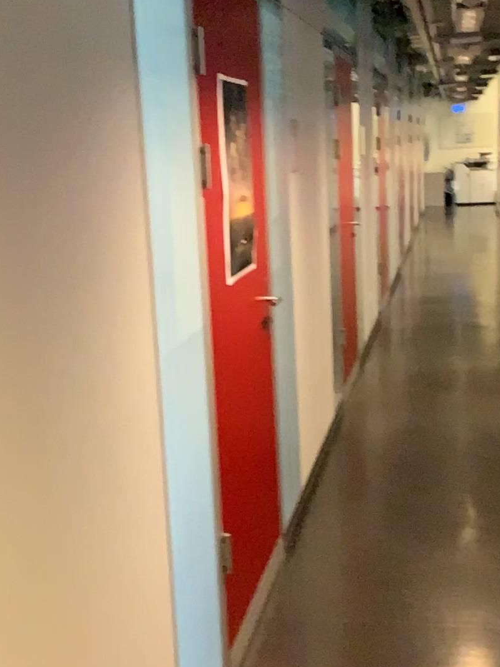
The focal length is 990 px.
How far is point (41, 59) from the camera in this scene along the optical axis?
168 centimetres

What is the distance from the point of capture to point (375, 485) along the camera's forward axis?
4.60 metres

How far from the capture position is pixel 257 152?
11.7 ft

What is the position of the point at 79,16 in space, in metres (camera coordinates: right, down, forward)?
(-0.32, -0.59, 1.86)

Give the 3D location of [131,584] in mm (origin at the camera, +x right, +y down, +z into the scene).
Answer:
(-248, 522, 2059)

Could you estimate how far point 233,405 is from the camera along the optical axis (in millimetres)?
3276

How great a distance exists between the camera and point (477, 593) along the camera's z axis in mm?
3502

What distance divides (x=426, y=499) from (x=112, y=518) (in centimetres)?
262

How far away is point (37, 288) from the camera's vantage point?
166cm

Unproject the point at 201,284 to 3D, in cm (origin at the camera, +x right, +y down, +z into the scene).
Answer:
(-14, -14, 283)

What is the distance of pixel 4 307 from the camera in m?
1.54

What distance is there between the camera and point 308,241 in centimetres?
466

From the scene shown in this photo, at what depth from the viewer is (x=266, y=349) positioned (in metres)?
3.54

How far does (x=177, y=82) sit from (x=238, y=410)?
3.80 feet
